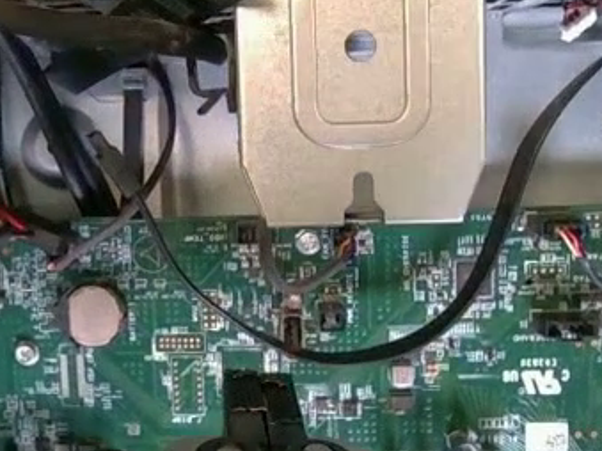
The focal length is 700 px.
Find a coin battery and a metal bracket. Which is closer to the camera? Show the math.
Coin battery: pixel (93, 315), depth ≈ 22.6 cm
Metal bracket: pixel (354, 20), depth ≈ 13.6 cm
Comparison: 13.6 < 22.6
Answer: metal bracket
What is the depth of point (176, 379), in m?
0.231
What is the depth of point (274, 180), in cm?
14.0
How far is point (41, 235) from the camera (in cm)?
19.6
